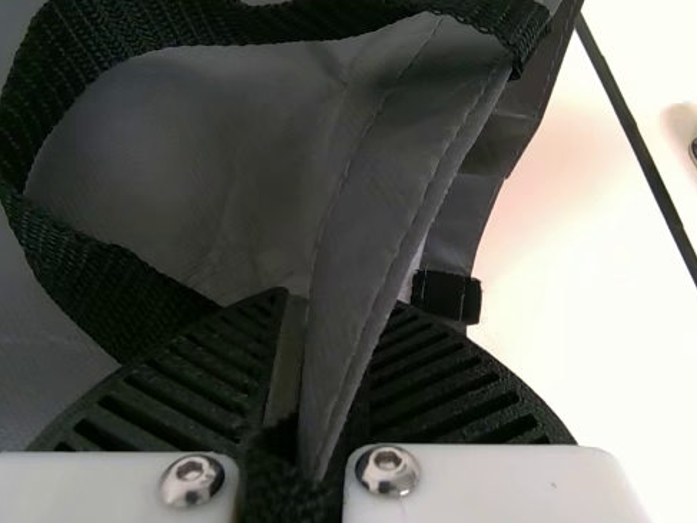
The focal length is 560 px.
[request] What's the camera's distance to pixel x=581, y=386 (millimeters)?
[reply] The range from the camera to pixel x=581, y=386 is 395 millimeters.
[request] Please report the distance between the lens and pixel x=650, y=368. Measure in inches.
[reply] Pixel x=650, y=368 sits 16.4 inches from the camera.
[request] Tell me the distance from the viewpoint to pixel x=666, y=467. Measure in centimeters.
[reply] From where the picture was taken, pixel x=666, y=467 is about 39.2 centimeters away.
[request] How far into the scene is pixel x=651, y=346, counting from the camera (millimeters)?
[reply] The distance from the camera to pixel x=651, y=346 is 423 millimeters.
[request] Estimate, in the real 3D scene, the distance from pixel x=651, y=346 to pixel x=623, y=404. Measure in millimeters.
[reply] As the crow flies, pixel x=651, y=346 to pixel x=623, y=404 is 57 millimeters.
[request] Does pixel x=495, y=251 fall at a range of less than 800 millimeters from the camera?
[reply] yes
